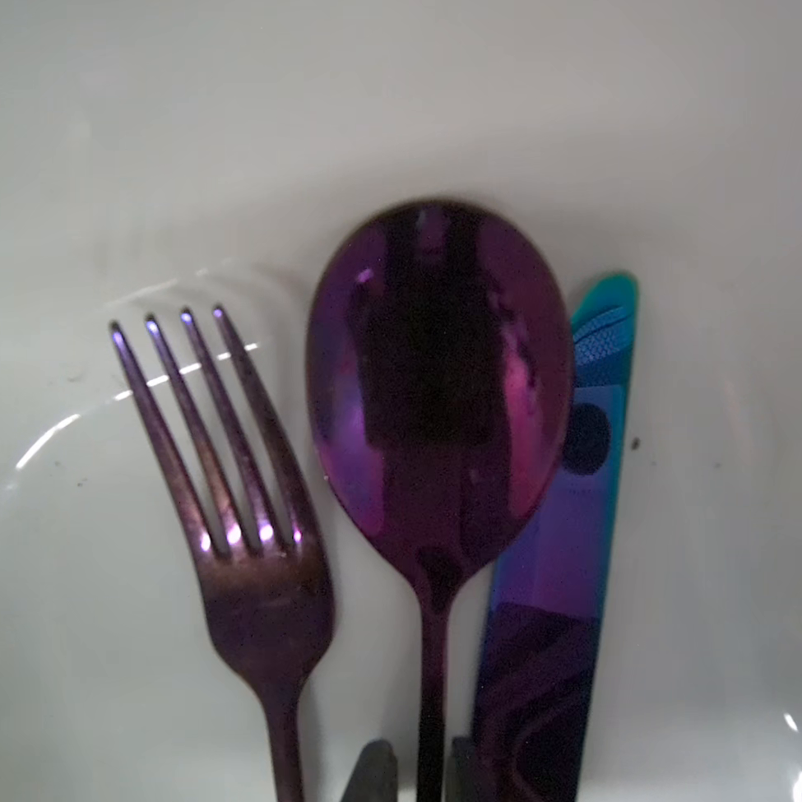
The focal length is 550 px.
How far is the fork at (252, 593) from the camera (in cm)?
9.7
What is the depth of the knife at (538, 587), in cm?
9.4
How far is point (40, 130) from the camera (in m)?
0.094
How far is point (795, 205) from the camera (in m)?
0.087
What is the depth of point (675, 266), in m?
0.089
